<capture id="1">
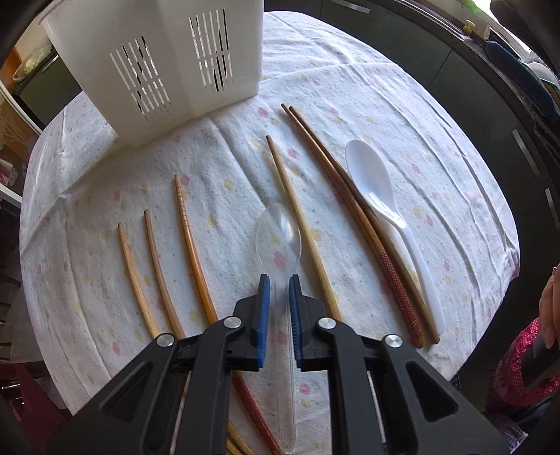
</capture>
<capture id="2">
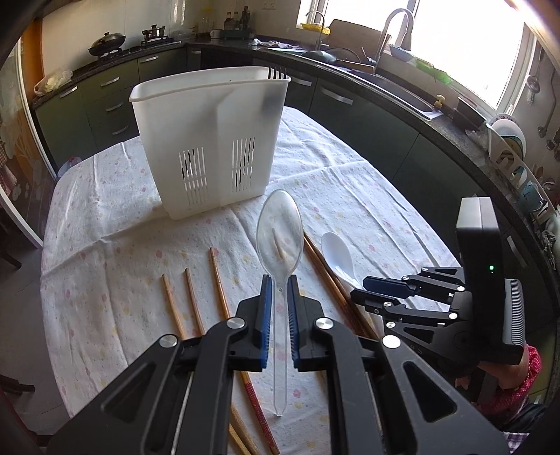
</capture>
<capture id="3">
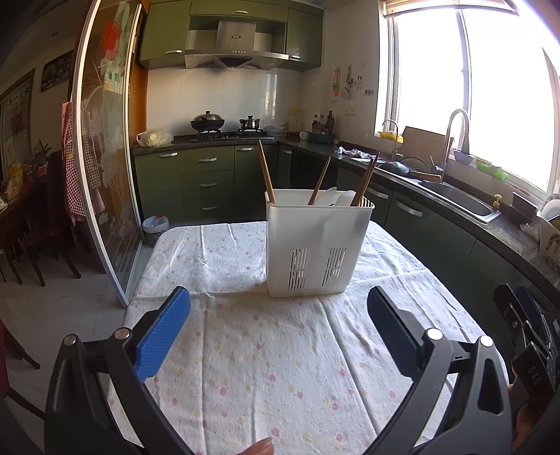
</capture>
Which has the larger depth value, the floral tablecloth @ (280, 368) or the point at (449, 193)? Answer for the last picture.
The point at (449, 193)
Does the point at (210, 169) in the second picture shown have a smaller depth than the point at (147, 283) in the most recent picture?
Yes
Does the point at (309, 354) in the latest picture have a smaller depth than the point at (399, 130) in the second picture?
Yes
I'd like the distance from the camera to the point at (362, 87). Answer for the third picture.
Approx. 143.1 centimetres
